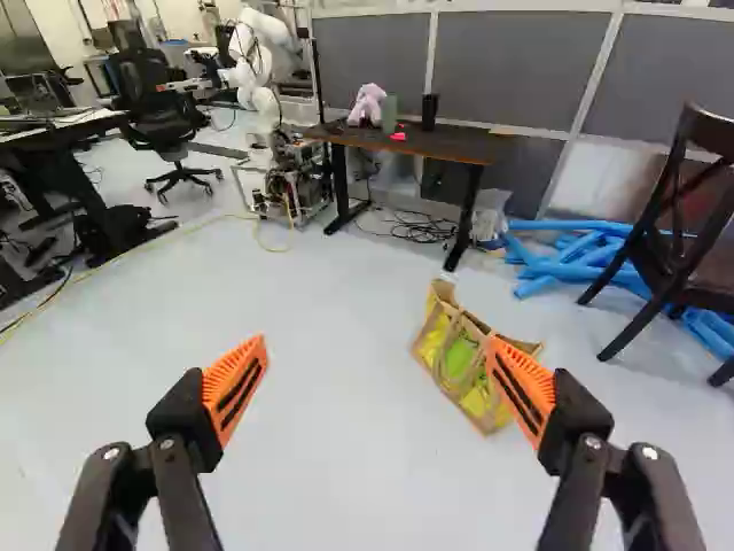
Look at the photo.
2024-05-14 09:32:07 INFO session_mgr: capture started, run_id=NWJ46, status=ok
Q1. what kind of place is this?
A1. It looks like a robotics lab or workshop with a pale, smooth floor.

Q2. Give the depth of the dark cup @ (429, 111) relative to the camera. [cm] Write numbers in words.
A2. One hundred forty-five centimetres.

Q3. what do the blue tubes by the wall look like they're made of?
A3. They look like foam.

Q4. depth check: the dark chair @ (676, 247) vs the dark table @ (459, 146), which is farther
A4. The dark table.

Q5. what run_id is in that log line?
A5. The run_id is NWJ46.

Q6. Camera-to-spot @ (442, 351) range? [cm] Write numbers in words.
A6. One hundred five centimetres.

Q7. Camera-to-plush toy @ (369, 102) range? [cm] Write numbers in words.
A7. One hundred fifty-five centimetres.

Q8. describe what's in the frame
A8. Two orange-tipped gripper fingers are in front of a yellow and green bag on the floor, with a desk, a white robot arm, chairs and blue tubes behind.

